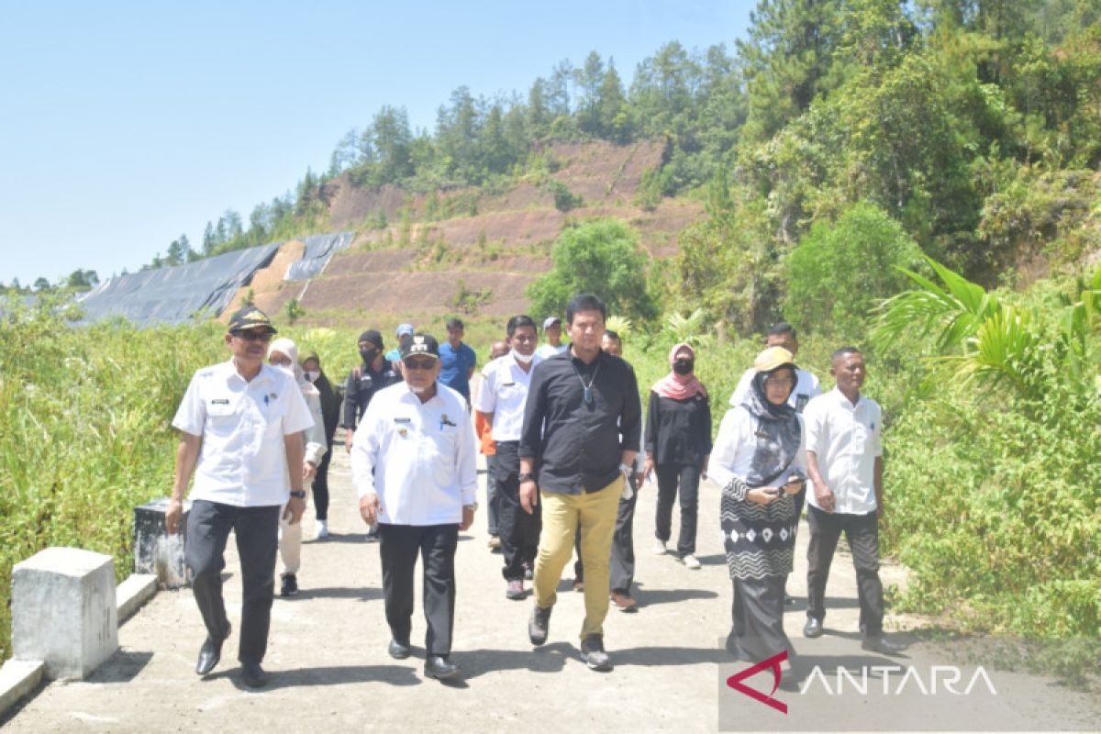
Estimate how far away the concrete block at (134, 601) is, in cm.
662.9
